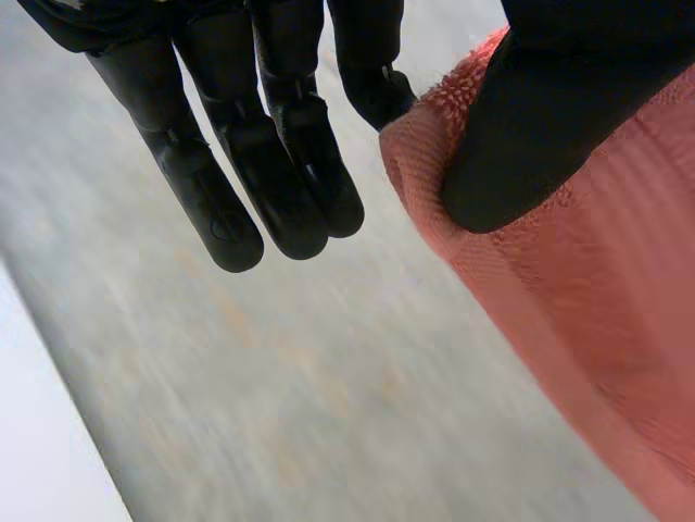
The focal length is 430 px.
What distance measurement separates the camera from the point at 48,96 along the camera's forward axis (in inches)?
23.93

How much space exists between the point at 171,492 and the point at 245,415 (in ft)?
0.394

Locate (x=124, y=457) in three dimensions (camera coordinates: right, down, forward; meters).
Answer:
(-0.265, 0.227, 0.499)

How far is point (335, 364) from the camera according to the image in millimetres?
504

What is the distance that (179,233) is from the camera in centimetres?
55.3

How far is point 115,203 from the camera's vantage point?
1.857ft

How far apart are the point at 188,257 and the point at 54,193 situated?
216mm

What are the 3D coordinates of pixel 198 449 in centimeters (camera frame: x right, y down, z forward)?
(-17.6, 21.6, 49.5)

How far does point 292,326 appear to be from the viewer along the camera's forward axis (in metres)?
0.517

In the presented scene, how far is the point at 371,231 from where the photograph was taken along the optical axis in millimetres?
538

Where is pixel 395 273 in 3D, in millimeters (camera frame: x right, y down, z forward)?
(58, 11, 524)

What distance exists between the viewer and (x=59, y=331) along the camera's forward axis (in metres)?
0.536

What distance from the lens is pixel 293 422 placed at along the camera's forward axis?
49.3 centimetres

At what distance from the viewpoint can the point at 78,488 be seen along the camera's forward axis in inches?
19.29

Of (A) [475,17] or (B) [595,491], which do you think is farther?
(A) [475,17]

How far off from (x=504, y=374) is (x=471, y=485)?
4.96 inches

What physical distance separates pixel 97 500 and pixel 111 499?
0.016 metres

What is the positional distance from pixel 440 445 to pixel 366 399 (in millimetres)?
96

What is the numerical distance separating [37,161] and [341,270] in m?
0.453
